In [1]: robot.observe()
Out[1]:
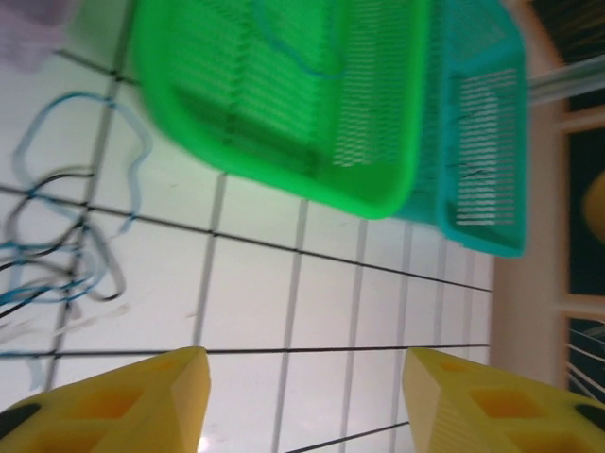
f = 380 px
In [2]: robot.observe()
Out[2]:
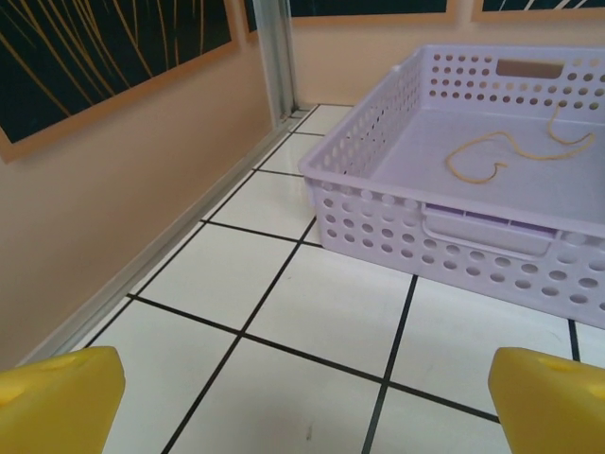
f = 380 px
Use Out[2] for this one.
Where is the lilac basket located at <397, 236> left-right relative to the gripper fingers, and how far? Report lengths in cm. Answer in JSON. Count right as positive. {"right_cm": 6.5}
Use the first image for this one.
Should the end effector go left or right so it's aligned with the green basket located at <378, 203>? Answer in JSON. {"answer": "right"}
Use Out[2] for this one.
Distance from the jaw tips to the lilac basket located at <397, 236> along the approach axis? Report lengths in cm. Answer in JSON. {"answer_cm": 16.2}
